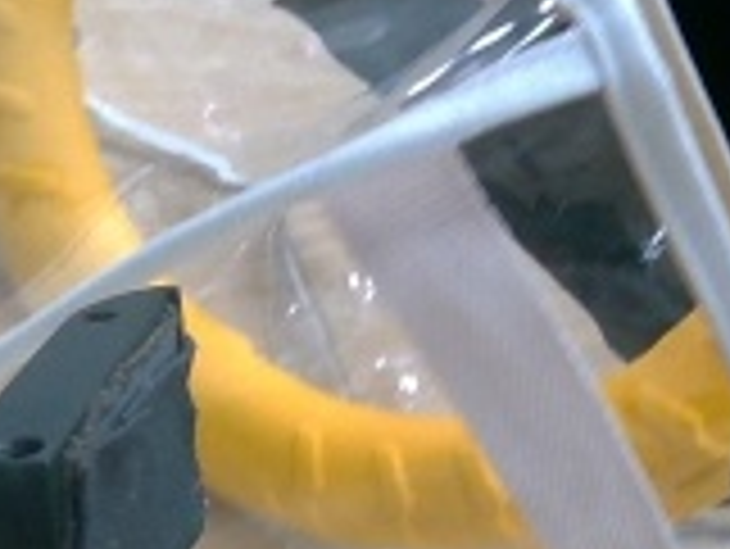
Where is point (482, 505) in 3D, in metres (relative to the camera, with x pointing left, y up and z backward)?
(-0.027, -0.053, -0.221)

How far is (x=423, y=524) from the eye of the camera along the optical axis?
228mm

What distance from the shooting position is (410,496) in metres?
0.227

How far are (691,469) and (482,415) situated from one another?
0.059 m

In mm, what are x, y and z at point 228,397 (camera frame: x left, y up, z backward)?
(33, -30, -240)

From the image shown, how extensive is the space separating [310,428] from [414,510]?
0.032 m

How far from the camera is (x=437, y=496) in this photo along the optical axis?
0.225 m

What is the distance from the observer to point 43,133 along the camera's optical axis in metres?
0.248

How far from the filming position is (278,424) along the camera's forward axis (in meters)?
0.237

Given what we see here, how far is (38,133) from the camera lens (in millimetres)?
248

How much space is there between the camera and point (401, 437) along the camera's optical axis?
23.1 centimetres

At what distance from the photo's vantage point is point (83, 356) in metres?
0.092
